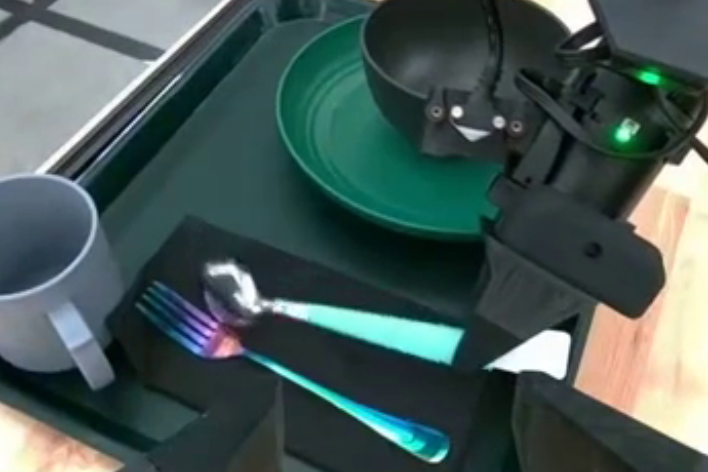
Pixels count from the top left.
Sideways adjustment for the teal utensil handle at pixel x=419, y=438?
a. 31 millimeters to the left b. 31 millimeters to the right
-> b.
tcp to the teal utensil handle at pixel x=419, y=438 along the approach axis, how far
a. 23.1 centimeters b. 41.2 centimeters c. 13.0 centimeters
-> a.
